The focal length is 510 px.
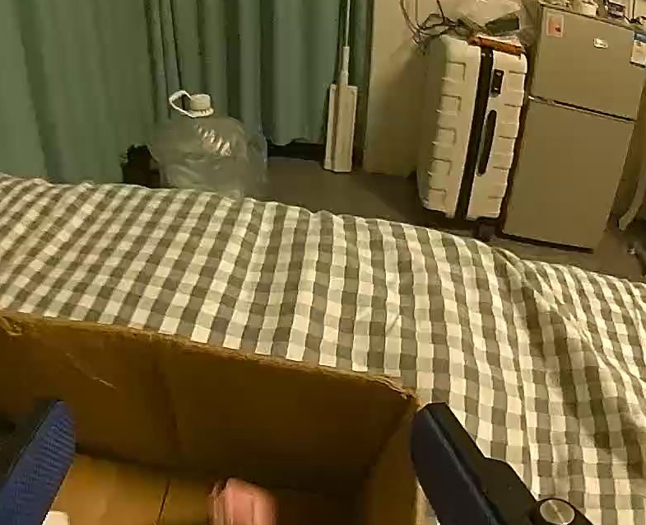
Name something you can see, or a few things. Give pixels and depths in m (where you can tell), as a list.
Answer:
- small fridge (574, 136): 1.494 m
- open cardboard box (161, 372): 0.165 m
- water jug (205, 144)

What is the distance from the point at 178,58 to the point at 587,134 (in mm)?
1636

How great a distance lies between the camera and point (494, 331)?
0.310m

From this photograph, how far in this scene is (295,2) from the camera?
6.019 ft

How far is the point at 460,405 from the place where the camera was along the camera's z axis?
0.878ft

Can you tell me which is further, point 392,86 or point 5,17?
point 392,86

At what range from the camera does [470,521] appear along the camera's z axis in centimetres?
8.1

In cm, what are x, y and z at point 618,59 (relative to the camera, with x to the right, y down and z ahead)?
(97.1, -63.3, 133.6)

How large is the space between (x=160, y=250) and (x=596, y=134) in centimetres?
159.5

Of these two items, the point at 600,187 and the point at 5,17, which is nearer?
the point at 5,17

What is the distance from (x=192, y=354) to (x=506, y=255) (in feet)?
0.967

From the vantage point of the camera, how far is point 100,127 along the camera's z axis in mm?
1695

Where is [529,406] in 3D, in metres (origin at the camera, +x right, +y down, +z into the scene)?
(0.125, 0.083, 0.276)

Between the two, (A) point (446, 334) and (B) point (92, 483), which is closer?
(B) point (92, 483)

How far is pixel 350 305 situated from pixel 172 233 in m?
0.138

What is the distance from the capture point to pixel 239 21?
1.880 m

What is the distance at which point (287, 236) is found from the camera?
362mm

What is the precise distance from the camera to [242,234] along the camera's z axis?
1.183 feet
